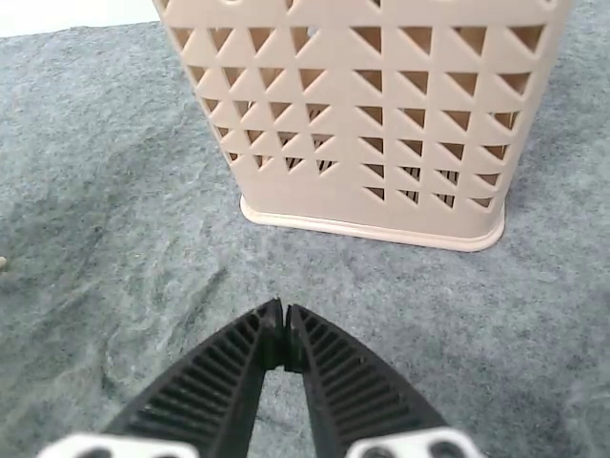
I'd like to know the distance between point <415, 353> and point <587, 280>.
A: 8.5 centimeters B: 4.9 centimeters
A
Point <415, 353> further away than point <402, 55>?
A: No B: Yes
B
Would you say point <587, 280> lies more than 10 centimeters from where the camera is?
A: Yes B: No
A
